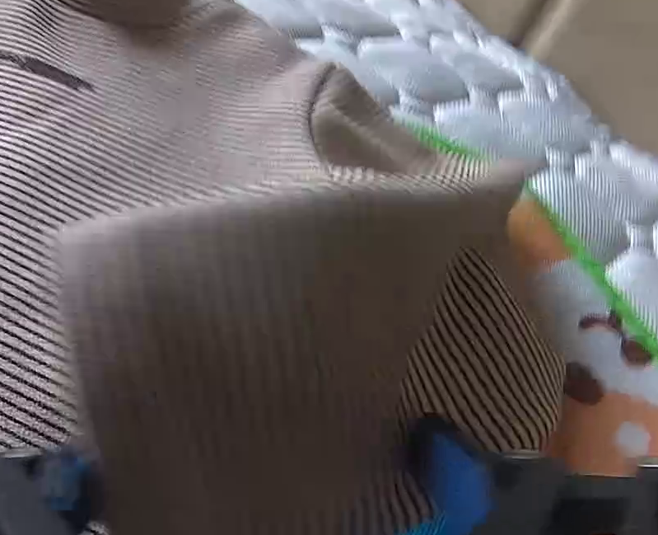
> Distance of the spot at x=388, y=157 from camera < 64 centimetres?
Yes
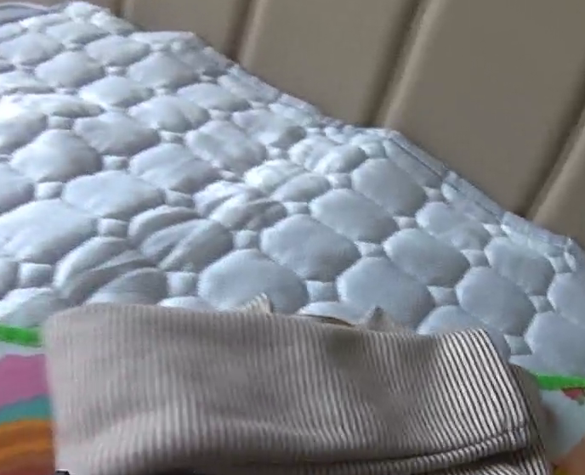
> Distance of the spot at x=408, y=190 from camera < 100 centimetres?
Yes
